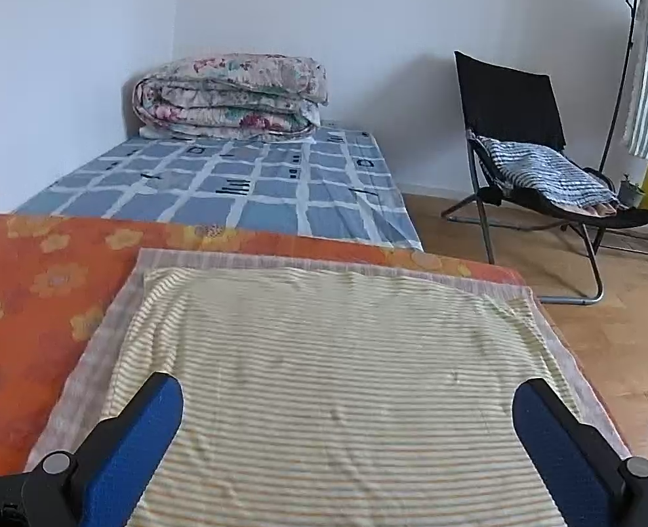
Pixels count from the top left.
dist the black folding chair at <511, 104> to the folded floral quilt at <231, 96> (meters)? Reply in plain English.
A straight line from the black folding chair at <511, 104> to the folded floral quilt at <231, 96> would be 1.171m long.
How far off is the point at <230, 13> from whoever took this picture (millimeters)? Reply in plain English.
The point at <230, 13> sits 1576mm from the camera.
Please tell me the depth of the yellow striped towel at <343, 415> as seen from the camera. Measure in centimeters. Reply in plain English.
From the viewpoint of this photo, the yellow striped towel at <343, 415> is 38.6cm away.
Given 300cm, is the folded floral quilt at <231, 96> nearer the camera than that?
Yes.
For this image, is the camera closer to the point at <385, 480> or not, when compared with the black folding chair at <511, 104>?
Yes.
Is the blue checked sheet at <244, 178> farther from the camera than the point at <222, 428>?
Yes.
